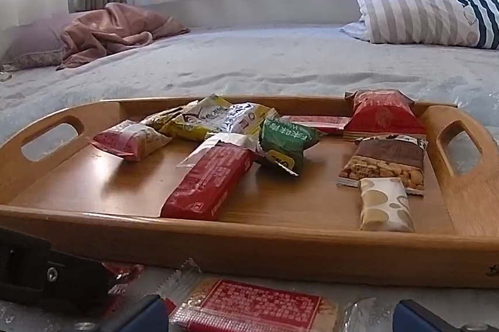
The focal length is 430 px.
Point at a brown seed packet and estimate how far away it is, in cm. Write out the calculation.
Location: (398, 155)
Edges: (351, 157), (423, 166)
Size in pixels = √((423 - 351)² + (166 - 157)²) = 73 px
Actual size ≈ 4.8 cm
Depth = focal length · actual size / size in pixels = 430 · 4.8 / 73 = 28.3 cm
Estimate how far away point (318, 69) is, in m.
0.707
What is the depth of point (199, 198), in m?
0.223
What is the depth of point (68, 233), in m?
0.207
